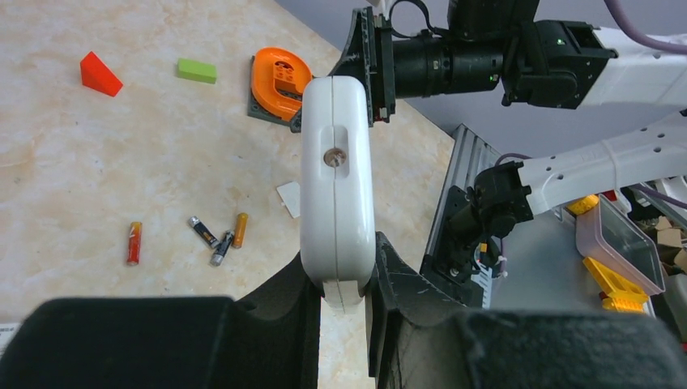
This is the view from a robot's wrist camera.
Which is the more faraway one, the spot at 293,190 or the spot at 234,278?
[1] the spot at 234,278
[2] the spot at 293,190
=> 2
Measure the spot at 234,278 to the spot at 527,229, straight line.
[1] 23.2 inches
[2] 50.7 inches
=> 1
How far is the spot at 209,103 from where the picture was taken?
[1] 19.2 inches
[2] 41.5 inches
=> 1
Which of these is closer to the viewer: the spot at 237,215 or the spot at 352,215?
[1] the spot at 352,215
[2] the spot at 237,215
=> 1
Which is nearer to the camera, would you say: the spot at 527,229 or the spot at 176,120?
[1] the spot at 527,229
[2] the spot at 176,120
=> 2
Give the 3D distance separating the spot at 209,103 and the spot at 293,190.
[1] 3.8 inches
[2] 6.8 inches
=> 2
